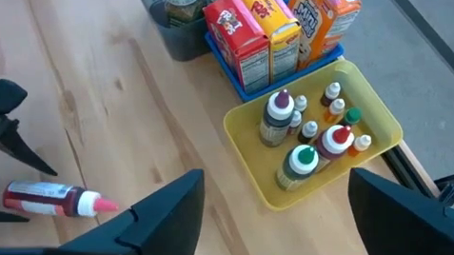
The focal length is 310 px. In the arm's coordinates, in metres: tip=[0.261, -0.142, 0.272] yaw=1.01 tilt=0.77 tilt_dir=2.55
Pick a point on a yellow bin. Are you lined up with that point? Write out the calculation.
Yellow bin: pixel (377, 125)
Spot straight below the gripper: (255, 244)
Gap right in the image ≈ 0.155 m
Gap up in the image ≈ 0.143 m
Image right, in the arm's axes = (cos(yaw), sin(yaw)) = (cos(1.01), sin(1.01)) = (0.532, 0.847)
Image up, in the arm's axes = (-sin(yaw), cos(yaw)) = (-0.847, 0.532)
Move = gap right × image right + gap up × image up = 0.155 × (0.532, 0.847) + 0.143 × (-0.847, 0.532) = (-0.039, 0.207) m
Target = tip + move = (0.261, -0.142) + (-0.039, 0.207) = (0.222, 0.065) m
Distance to move = √((-0.039)² + 0.207²) = 0.211 m
Lined up (within 0.02 m)? 0.211 ≥ 0.02, so no
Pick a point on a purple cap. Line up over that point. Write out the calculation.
Purple cap: pixel (282, 100)
Spot straight below the gripper: (255, 244)
Gap right in the image ≈ 0.023 m
Gap up in the image ≈ 0.134 m
Image right, in the arm's axes = (cos(yaw), sin(yaw)) = (cos(1.01), sin(1.01)) = (0.532, 0.847)
Image up, in the arm's axes = (-sin(yaw), cos(yaw)) = (-0.847, 0.532)
Move = gap right × image right + gap up × image up = 0.023 × (0.532, 0.847) + 0.134 × (-0.847, 0.532) = (-0.101, 0.091) m
Target = tip + move = (0.261, -0.142) + (-0.101, 0.091) = (0.160, -0.051) m
Distance to move = √((-0.101)² + 0.091²) = 0.136 m
Lined up before moving (within 0.02 m)? 0.136 ≥ 0.02, so no
